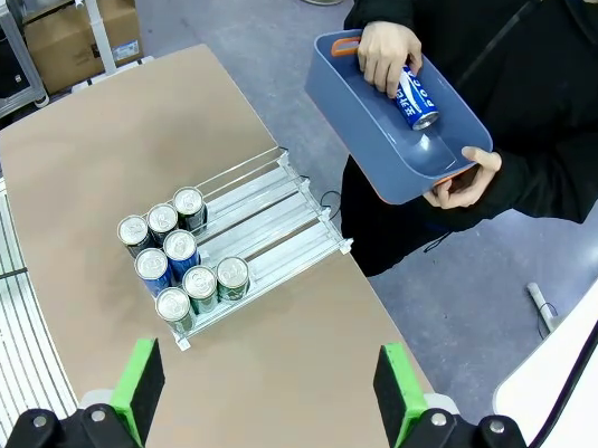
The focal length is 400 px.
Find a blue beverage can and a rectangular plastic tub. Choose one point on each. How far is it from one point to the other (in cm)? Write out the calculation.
Blue beverage can: at (152, 261), depth ≈ 60.4 cm
Rectangular plastic tub: at (402, 161), depth ≈ 49.1 cm
Difference in the image plane ≈ 37.6 cm
Depth difference = 60.4 − 49.1 = 11.3 cm
Distance = √(difference in the image plane² + depth difference²) = √(37.6² + 11.3²) = 39.3 cm
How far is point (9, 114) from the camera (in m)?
1.83
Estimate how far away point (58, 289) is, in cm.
71.6
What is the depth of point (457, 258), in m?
1.83
